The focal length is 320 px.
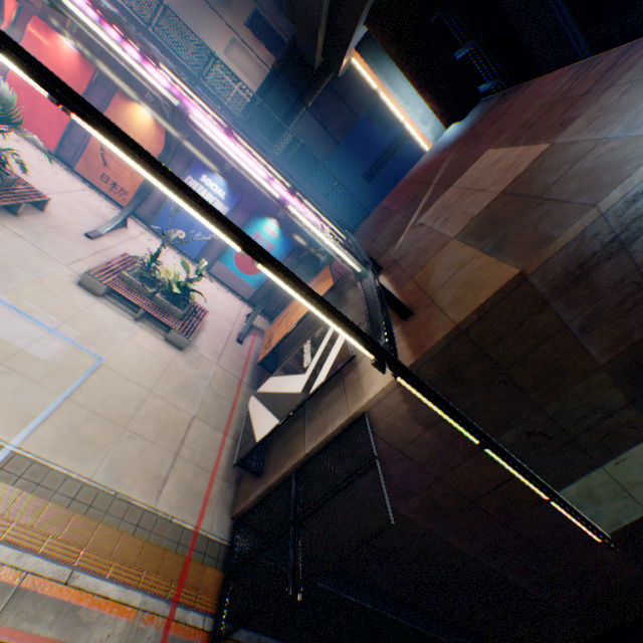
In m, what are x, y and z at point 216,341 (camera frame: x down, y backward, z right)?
(0.84, -13.86, -4.53)

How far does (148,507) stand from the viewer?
732cm

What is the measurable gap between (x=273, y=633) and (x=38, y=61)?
1057cm

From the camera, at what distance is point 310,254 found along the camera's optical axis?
1453 centimetres

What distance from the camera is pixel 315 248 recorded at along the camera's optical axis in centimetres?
1411

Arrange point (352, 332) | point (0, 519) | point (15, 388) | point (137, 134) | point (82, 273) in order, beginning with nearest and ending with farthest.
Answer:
1. point (352, 332)
2. point (0, 519)
3. point (15, 388)
4. point (82, 273)
5. point (137, 134)

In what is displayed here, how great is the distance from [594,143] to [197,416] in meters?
12.1

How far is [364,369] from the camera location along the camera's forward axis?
314 inches

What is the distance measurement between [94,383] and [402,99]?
20.8 meters

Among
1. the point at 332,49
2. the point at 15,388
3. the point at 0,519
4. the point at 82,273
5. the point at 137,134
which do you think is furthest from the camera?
the point at 332,49

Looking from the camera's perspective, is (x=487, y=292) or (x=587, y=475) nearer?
(x=487, y=292)

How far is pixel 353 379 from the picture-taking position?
8.08 metres

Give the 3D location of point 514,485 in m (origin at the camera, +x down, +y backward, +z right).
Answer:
(4.36, -8.53, 5.13)

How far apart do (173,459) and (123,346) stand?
400 cm

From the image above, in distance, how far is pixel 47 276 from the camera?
995cm

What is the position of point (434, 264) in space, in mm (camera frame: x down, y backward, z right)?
(-1497, -8477, 2980)

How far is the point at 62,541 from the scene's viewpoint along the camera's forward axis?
5902 mm

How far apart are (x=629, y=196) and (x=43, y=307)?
538 inches

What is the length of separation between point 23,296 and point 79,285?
1822mm

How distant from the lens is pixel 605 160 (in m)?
5.98

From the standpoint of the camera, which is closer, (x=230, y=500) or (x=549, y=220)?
(x=549, y=220)

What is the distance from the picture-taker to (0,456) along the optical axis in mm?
6145

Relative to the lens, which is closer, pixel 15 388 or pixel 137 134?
pixel 15 388
